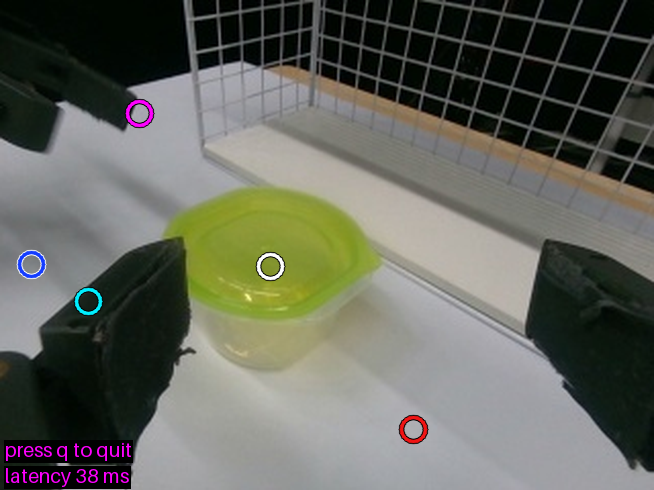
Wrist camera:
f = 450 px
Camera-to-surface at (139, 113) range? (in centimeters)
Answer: About 49.3 centimeters.
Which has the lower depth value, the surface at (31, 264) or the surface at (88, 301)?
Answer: The surface at (88, 301).
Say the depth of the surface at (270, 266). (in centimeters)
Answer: Maybe 22.3 centimeters.
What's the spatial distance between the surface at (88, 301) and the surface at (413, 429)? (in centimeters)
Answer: ~19.2 centimeters
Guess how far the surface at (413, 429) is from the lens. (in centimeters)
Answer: I'd estimate 22.3 centimeters.
